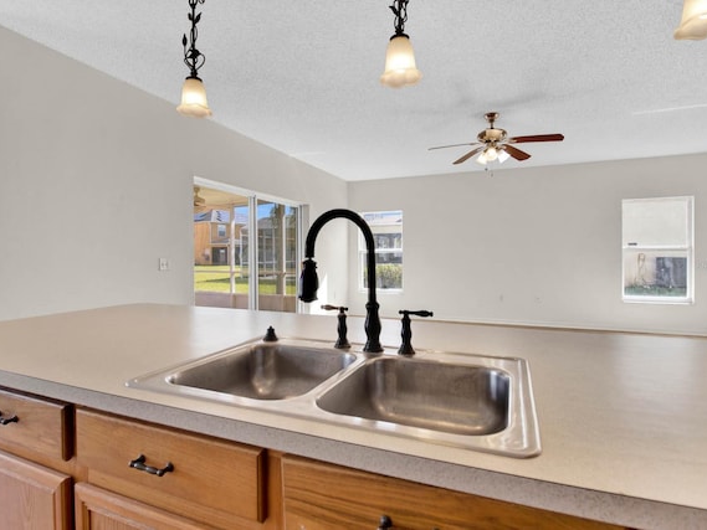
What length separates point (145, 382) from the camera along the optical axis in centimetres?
82

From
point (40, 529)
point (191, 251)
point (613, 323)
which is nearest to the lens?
point (40, 529)

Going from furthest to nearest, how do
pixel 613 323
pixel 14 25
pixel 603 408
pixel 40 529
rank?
1. pixel 613 323
2. pixel 14 25
3. pixel 40 529
4. pixel 603 408

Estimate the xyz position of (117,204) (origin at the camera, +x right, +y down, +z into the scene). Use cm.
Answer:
(-189, -49, 299)

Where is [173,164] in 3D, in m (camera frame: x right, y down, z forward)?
(-1.66, -0.93, 3.45)

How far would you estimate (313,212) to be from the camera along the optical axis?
5.98 metres

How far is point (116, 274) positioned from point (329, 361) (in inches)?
102

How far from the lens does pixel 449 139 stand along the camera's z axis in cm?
460

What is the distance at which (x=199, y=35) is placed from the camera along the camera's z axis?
2337mm

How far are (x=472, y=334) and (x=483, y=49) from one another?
7.16ft

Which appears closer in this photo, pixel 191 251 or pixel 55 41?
pixel 55 41

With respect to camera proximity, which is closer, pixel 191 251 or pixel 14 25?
pixel 14 25

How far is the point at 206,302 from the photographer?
13.9 ft

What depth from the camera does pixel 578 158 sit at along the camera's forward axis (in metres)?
5.64

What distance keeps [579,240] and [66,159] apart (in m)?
6.48

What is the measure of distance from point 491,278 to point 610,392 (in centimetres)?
596

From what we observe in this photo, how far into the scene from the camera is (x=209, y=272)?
13.6ft

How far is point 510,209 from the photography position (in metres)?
6.32

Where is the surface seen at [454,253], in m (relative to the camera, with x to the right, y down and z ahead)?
(1.75, -0.20, 6.64)

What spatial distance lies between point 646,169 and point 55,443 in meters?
7.14

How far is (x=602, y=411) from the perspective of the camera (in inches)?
27.0

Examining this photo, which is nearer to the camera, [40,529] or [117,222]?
[40,529]

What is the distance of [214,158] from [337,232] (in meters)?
3.20
